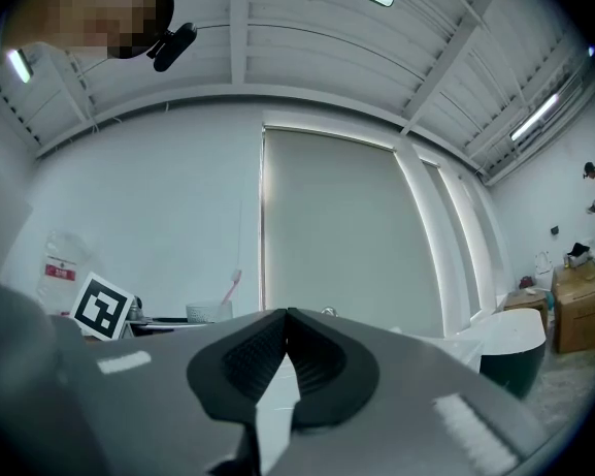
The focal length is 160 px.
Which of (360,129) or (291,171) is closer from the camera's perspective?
(291,171)

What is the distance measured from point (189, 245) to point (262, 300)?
1.586 feet

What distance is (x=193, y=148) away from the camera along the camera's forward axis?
0.855 metres

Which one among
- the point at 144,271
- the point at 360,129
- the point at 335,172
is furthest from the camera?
the point at 360,129

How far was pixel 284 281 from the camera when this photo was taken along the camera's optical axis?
2.846 feet

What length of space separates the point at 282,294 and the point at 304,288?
0.444 ft

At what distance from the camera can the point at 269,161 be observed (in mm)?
1138

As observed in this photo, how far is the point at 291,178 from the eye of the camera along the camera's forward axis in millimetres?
1125

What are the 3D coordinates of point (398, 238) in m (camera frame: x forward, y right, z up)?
(1.167, 0.832, -0.004)

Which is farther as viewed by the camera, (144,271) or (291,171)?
(291,171)

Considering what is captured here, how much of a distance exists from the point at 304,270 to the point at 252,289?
0.353 m

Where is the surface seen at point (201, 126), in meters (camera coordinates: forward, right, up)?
(0.940, -0.757, 0.893)

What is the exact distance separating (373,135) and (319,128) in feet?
2.090

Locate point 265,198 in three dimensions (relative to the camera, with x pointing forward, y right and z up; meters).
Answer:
(1.022, -0.217, 0.268)

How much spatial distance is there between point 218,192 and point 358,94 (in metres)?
1.745

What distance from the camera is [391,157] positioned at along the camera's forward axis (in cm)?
156.8

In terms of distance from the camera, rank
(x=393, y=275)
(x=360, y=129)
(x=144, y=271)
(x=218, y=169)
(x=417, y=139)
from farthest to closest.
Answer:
1. (x=417, y=139)
2. (x=360, y=129)
3. (x=393, y=275)
4. (x=218, y=169)
5. (x=144, y=271)

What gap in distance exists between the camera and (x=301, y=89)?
1.053 m

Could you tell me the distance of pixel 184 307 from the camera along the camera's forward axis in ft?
1.870

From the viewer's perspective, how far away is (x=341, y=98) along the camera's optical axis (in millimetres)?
1149

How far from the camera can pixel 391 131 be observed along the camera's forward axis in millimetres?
1488

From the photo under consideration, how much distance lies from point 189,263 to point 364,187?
138.7 centimetres

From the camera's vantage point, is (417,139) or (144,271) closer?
(144,271)
